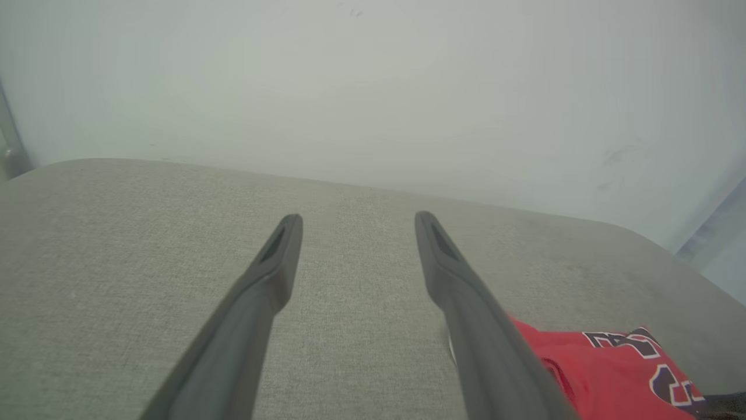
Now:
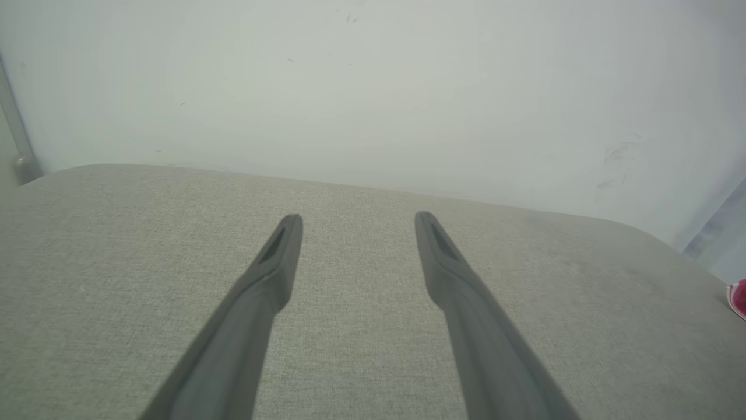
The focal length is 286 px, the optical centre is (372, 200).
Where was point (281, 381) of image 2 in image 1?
[285, 395]
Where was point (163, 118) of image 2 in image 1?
[158, 110]
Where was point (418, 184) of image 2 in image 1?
[418, 183]
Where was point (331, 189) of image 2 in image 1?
[332, 189]
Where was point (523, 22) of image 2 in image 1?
[529, 21]
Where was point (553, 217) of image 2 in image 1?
[554, 220]
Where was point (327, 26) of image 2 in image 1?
[330, 20]
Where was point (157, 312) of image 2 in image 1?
[153, 321]
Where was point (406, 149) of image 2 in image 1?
[407, 148]
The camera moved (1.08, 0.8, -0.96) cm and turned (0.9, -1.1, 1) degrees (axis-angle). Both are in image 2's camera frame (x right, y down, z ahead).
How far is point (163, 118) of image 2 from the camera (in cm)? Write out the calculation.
Match in image 1: (158, 110)
Lens distortion: small
With the camera's turn undone = (158, 110) rotated by (-0.9, 1.1, -1) degrees = (166, 120)
Disparity in x = 166 - 163 = 3 px, too small to triangulate
Depth ≈ 58.3 cm
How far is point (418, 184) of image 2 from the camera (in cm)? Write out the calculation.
Match in image 1: (418, 183)
Lens distortion: small
With the camera's turn undone = (418, 183) rotated by (-0.9, 1.1, -1) degrees = (423, 187)
Disparity in x = 423 - 418 = 5 px, too small to triangulate
Depth ≈ 70.7 cm
